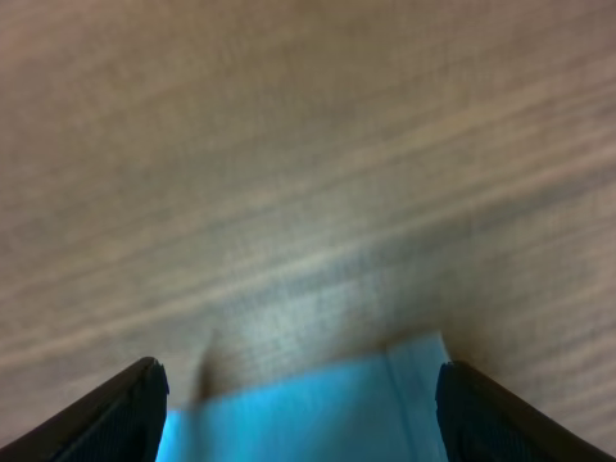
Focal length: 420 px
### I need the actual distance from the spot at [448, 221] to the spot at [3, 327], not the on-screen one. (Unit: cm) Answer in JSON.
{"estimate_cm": 14.1}

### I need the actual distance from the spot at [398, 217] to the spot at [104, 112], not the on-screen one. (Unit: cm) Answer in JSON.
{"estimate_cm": 10.9}

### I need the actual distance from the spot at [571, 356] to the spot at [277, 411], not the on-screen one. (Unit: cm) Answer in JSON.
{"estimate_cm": 7.9}

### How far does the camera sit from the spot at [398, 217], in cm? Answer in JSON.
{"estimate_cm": 12.4}

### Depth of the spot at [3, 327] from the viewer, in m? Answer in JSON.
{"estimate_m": 0.128}

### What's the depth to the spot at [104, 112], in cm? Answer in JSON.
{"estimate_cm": 14.6}

